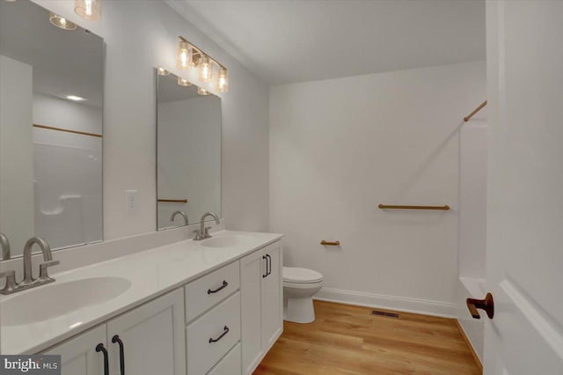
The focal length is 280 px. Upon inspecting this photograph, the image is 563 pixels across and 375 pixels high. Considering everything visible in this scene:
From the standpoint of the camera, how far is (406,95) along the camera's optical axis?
9.14ft

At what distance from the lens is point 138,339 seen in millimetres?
938

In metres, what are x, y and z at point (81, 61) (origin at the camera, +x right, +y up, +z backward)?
(-0.95, 0.60, -1.31)

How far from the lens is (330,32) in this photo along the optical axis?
6.98 feet

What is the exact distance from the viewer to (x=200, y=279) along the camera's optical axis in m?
1.25

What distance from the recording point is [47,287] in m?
1.03

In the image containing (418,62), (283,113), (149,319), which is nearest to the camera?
(149,319)

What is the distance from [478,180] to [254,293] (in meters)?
2.22

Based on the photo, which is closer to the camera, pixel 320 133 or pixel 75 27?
pixel 75 27

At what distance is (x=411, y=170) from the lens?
2.77 metres

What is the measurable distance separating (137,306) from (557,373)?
40.9 inches

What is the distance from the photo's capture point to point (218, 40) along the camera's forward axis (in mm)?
2244

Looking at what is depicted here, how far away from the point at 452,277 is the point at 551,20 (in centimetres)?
278

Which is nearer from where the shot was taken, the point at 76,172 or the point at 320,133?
the point at 76,172

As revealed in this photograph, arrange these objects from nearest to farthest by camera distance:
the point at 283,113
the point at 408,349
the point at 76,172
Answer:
the point at 76,172 → the point at 408,349 → the point at 283,113

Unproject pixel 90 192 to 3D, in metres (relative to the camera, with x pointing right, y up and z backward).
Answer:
(-0.93, -0.02, -1.33)

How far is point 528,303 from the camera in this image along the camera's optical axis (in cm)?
48

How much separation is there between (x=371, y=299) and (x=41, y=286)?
274 cm

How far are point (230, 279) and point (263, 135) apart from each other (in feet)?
6.42

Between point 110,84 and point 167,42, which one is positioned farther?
point 167,42

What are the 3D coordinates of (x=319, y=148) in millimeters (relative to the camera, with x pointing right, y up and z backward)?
(429, 438, -3086)

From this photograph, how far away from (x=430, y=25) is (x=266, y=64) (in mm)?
1418

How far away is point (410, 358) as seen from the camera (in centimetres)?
200
